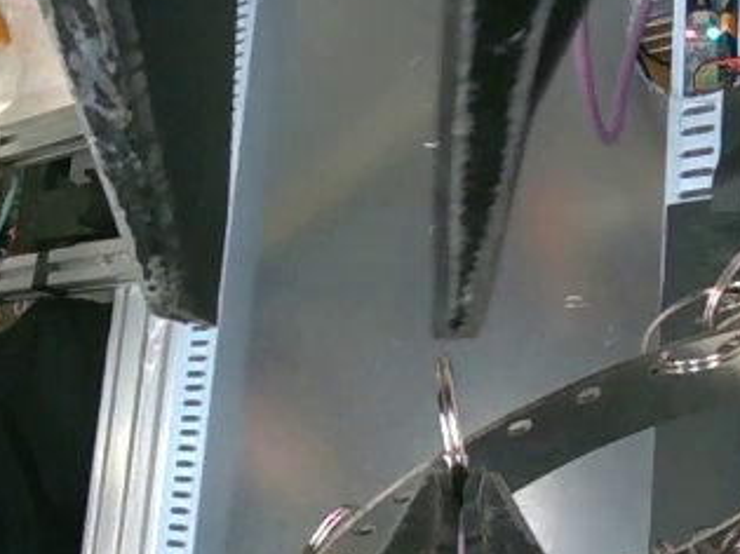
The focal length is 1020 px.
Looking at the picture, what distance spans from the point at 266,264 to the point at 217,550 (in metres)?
0.20

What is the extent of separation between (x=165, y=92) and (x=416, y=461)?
49.9 centimetres

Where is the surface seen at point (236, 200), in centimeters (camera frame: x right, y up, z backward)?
(-9.4, 5.4, -75.3)

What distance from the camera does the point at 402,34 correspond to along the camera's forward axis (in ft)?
2.23

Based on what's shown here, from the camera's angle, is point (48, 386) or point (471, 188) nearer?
point (471, 188)

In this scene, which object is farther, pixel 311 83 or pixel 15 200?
pixel 15 200

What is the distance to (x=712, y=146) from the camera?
50.8cm

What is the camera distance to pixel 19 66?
8.582ft

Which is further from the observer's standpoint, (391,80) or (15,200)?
(15,200)

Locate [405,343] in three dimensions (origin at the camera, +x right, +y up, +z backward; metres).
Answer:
(0.023, -0.041, -0.615)

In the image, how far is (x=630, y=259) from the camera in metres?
0.53

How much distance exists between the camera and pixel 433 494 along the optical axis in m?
0.13

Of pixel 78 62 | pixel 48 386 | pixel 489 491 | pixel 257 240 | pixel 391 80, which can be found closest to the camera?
pixel 78 62

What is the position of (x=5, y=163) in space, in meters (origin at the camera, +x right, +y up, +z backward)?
(-0.321, 0.099, -0.951)

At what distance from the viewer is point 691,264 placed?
49.9 cm

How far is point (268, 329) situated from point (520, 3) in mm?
614

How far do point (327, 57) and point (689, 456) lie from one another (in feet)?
1.28

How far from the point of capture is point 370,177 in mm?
669

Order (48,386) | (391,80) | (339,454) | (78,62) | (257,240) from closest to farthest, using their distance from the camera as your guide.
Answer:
(78,62), (339,454), (391,80), (257,240), (48,386)

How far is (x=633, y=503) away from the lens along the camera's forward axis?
0.49 meters

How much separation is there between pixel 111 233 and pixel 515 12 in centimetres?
78.1

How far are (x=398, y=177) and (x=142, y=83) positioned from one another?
55.0cm

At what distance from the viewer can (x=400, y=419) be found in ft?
1.98
